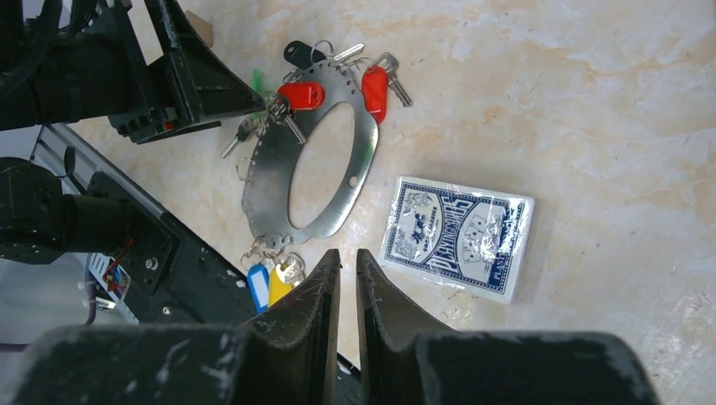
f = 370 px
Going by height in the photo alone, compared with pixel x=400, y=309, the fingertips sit higher.
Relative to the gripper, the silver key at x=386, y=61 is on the right.
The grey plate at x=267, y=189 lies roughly 21 cm from the fingertips.
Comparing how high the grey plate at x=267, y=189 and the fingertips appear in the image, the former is higher.
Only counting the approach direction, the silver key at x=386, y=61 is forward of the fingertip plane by 20 cm.
